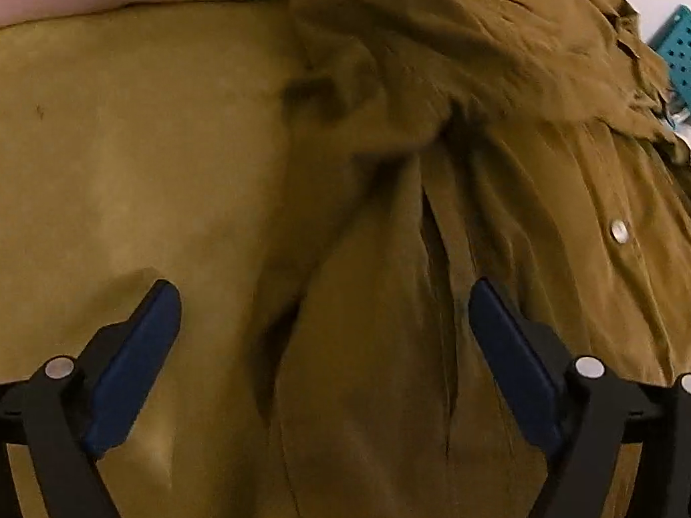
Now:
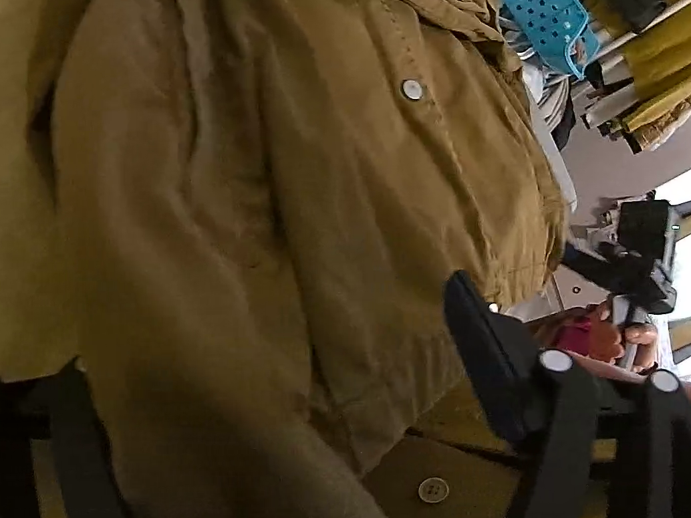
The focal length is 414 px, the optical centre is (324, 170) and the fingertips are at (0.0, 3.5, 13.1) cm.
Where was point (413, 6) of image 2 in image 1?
[608, 125]
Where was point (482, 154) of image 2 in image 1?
[668, 277]
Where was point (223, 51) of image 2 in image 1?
[486, 251]
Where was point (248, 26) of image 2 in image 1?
[511, 229]
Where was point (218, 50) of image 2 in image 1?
[480, 249]
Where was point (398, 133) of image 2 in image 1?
[609, 280]
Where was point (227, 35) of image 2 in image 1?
[489, 233]
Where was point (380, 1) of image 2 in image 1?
[585, 132]
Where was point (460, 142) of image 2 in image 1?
[652, 270]
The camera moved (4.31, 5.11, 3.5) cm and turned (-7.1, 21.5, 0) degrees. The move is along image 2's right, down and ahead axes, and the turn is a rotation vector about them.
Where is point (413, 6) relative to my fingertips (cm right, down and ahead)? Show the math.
In image 1: (608, 125)
Lens distortion: too large to triangulate
Depth ≈ 28.6 cm
Right of the camera ≈ 6.6 cm
Down from the camera ≈ -12.3 cm
From the fingertips = (right, down, depth) − fingertips = (6.6, -12.3, 28.6) − (0.0, 3.5, 13.1) = (6.6, -15.8, 15.5) cm
Between the fingers? no
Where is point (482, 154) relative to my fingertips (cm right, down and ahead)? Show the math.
In image 1: (668, 277)
Lens distortion: too large to triangulate
Depth ≈ 25.2 cm
Right of the camera ≈ 10.1 cm
Down from the camera ≈ -1.0 cm
From the fingertips = (right, down, depth) − fingertips = (10.1, -1.0, 25.2) − (0.0, 3.5, 13.1) = (10.1, -4.5, 12.1) cm
Between the fingers? no
